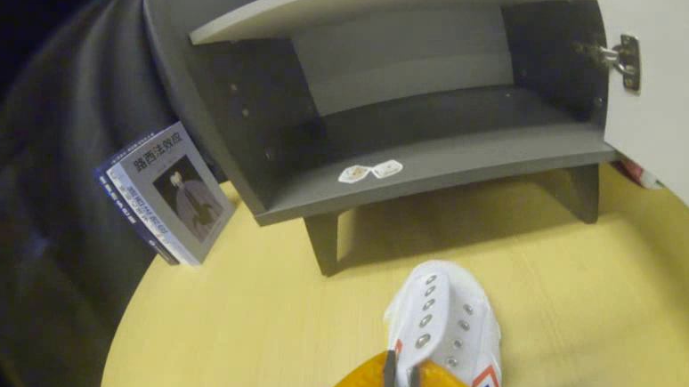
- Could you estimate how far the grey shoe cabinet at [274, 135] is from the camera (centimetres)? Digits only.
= 31.1
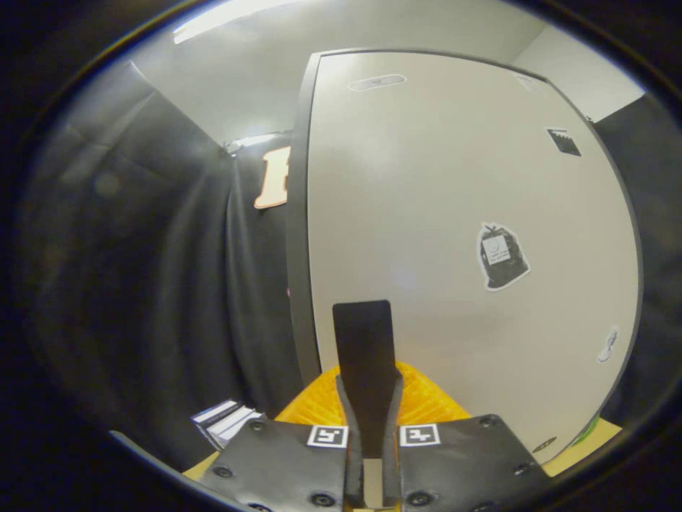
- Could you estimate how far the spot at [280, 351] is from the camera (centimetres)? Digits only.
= 72.2
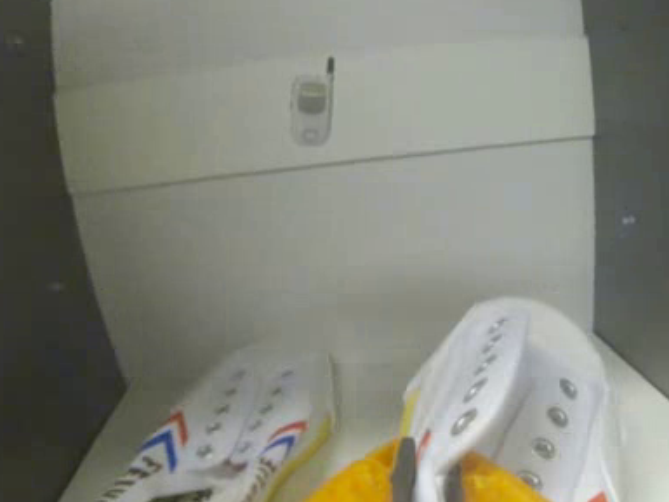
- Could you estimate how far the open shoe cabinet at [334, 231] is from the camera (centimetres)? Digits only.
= 35.4
